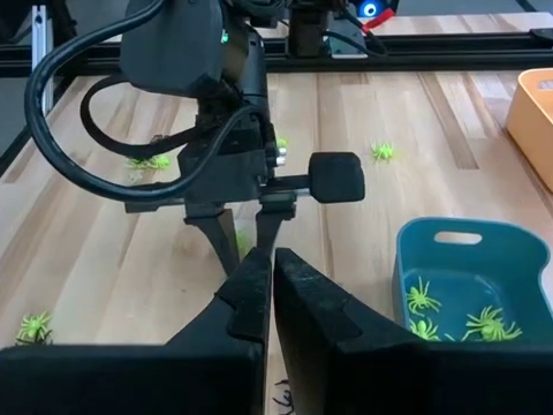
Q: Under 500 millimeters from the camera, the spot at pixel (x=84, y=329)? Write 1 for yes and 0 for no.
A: 1
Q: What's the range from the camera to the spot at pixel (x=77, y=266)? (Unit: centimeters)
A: Looks like 33.0 centimeters.
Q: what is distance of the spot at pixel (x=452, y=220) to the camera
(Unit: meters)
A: Roughly 0.291 meters from the viewpoint.
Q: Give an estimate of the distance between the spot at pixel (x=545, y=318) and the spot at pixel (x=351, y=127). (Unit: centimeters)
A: Around 27.5 centimeters.
